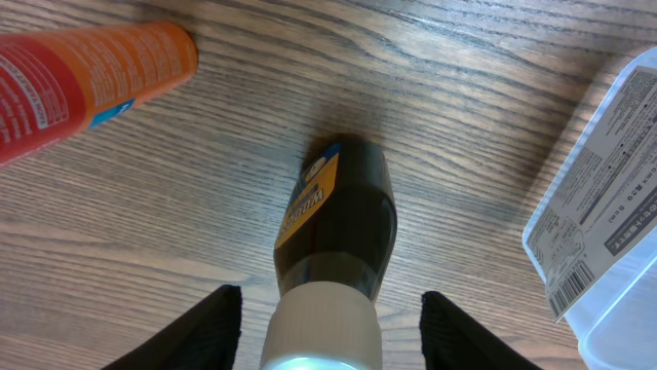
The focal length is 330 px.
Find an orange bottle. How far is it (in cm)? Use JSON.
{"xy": [80, 73], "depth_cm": 8.6}
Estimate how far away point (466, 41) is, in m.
0.139
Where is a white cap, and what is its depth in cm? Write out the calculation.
Pixel: (324, 330)
Edges: (269, 325), (378, 325)
Size in the image = 378 - 269 = 109 px
Real size ≈ 2.5 cm
Depth = focal length × real size / size in the image = 330 × 2.5 / 109 = 7.6 cm
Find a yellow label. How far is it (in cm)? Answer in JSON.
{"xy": [315, 181], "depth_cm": 13.2}
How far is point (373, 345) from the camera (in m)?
0.074
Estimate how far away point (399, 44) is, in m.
0.142
